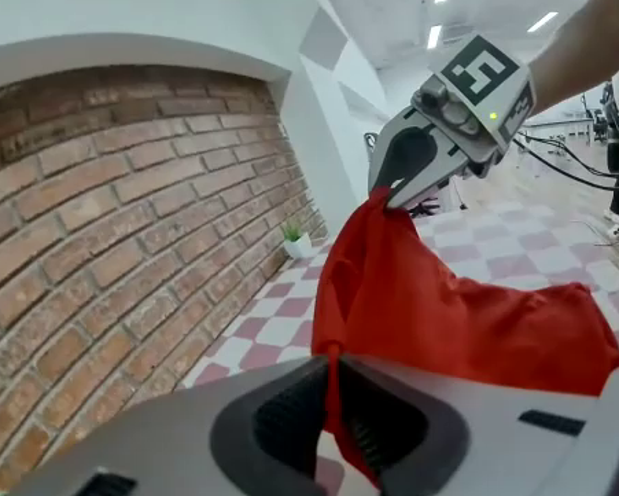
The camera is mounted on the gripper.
<question>What's the depth to the spot at column 234, row 283? In mm, please. A rough figure will do. Return JSON.</question>
<answer>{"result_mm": 544}</answer>
<question>The spot at column 194, row 360 — depth? In mm, please. A rough figure will do. Return JSON.</question>
<answer>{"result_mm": 405}</answer>
<question>Measure the spot at column 234, row 283 to the spot at column 301, row 157, straight line. In mm, please. A rough figure will do. Return JSON.</question>
<answer>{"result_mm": 639}</answer>
<question>Distance of the spot at column 382, row 151 from the lens? In mm, please. A rough figure will do. Return JSON.</question>
<answer>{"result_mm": 211}</answer>
<question>How far are the spot at column 382, row 151 and the spot at column 179, row 129 from each other? In mm, please. A rough figure will do. Return JSON.</question>
<answer>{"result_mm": 529}</answer>
